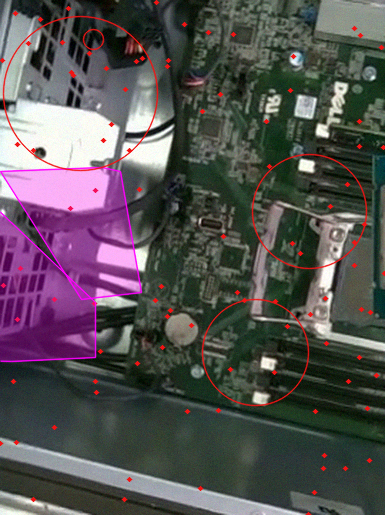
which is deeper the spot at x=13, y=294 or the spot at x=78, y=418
That's the spot at x=13, y=294.
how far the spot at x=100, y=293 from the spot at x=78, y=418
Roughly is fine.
Roughly 116 millimetres in a straight line.
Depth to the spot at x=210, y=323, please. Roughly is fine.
Around 342 millimetres.
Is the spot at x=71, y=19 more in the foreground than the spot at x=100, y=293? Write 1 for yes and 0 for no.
1
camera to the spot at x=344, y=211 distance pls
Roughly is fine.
It's about 332 millimetres away.
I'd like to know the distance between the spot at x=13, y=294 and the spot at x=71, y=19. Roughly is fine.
roughly 156 millimetres
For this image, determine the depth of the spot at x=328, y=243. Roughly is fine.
I'd estimate 327 millimetres.
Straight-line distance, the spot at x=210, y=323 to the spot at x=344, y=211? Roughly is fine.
~104 millimetres
